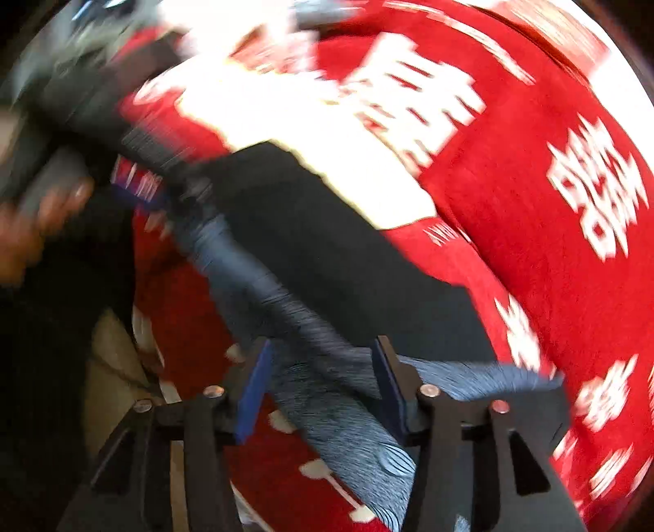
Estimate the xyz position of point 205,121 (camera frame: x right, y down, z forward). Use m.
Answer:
(-0.174, -0.238, 0.297)

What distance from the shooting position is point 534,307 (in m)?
0.36

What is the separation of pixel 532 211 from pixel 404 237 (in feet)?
0.91

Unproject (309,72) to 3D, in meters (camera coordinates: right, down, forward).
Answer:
(-0.029, -0.528, 0.485)

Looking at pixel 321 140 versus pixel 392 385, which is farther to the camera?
pixel 321 140

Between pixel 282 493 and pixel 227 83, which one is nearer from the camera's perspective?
pixel 282 493

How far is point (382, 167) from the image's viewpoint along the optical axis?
438mm

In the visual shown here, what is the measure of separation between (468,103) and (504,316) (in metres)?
0.43

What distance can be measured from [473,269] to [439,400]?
385mm

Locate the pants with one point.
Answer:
(327, 246)

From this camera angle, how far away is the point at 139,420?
0.06 meters

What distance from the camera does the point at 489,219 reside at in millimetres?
396

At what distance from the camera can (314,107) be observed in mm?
463

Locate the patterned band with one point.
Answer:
(327, 404)

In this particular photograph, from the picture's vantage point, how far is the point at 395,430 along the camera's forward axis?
7.1cm

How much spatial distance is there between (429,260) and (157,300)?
0.32 metres

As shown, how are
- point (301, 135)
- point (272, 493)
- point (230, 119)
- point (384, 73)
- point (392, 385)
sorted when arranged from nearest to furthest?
point (392, 385), point (272, 493), point (230, 119), point (301, 135), point (384, 73)

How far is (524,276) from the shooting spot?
0.36 meters

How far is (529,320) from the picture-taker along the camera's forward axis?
0.38 meters
